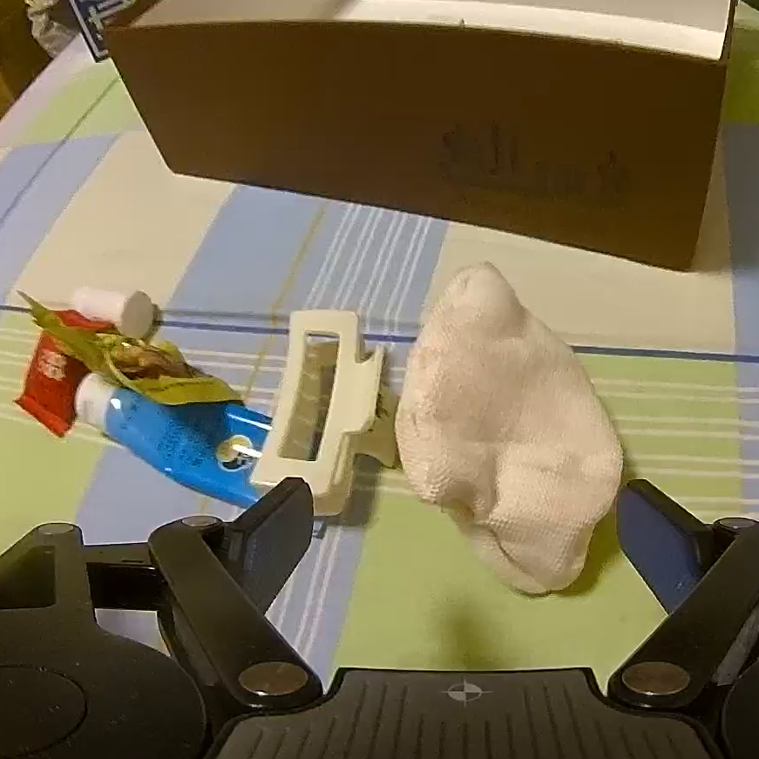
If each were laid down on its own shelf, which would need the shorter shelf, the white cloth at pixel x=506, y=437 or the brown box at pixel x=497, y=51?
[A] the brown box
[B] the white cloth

B

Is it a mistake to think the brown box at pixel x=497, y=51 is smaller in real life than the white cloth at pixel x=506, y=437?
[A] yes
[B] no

A

